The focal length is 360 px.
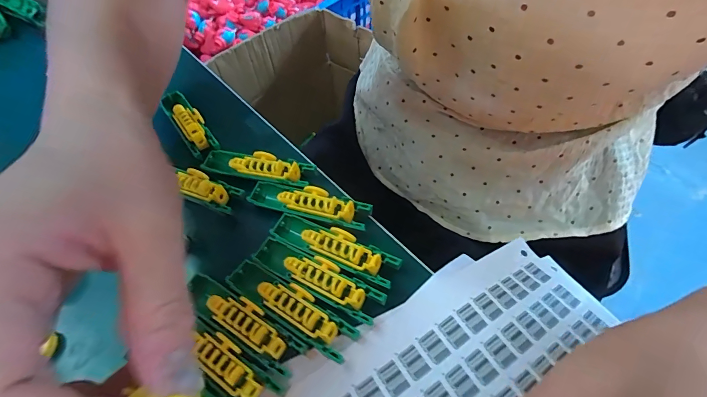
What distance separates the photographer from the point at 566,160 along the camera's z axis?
0.308 meters

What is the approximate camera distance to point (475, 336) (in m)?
0.186

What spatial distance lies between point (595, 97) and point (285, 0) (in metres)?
1.115

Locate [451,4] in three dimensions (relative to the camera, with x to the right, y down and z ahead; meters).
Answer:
(0.057, -0.113, 0.208)

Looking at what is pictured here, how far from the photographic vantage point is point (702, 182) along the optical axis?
1.082 metres

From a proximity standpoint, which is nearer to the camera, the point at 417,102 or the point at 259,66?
the point at 417,102

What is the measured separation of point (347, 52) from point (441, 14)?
2.387 ft

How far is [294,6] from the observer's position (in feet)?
3.722

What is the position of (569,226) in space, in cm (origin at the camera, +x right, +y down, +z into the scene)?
(20.7, 2.7, 34.3)

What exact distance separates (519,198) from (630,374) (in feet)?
0.785

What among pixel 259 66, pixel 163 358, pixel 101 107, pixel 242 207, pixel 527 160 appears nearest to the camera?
pixel 163 358

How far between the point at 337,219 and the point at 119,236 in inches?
4.78

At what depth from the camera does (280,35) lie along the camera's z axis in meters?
0.847

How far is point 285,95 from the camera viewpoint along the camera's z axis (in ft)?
3.118

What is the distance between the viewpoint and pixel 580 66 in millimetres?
195

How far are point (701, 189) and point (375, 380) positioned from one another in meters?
1.379

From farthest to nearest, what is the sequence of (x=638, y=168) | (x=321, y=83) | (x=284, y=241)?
(x=321, y=83) > (x=638, y=168) > (x=284, y=241)

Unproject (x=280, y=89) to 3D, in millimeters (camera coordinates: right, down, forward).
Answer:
(-190, -283, 935)

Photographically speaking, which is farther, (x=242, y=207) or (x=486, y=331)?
(x=242, y=207)

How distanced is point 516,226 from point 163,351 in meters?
0.320

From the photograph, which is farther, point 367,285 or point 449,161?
point 449,161

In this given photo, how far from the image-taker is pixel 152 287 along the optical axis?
116mm

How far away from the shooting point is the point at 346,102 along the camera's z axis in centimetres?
48.4
